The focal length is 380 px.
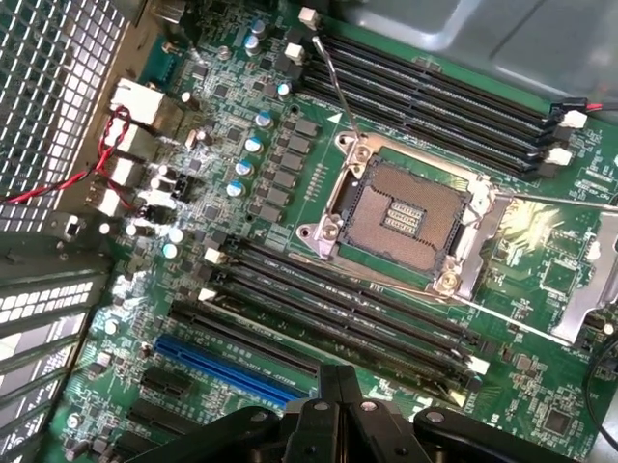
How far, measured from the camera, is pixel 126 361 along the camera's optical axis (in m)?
0.219

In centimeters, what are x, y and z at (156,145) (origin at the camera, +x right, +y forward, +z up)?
(-8.7, 21.7, 5.2)

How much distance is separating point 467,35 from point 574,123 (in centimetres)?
7.1

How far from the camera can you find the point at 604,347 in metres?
0.179

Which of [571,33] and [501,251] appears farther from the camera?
[501,251]

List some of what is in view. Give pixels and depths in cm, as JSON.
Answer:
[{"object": "bare CPU socket", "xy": [401, 217], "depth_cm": 21.2}]

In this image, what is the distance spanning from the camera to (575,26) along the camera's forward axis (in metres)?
0.156

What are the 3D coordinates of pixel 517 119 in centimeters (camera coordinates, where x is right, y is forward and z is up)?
(11.5, 20.8, 6.5)

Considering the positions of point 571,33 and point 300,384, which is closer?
point 571,33

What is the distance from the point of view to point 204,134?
207mm

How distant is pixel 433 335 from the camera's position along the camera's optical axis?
8.25 inches

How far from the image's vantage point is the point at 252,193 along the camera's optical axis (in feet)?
0.710

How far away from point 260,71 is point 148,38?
6.1 cm

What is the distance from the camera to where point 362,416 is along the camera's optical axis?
0.101 metres

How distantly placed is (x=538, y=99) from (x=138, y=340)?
263 millimetres

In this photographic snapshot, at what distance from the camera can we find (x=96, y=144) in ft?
0.631

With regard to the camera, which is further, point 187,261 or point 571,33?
point 187,261

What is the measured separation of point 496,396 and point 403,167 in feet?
0.453
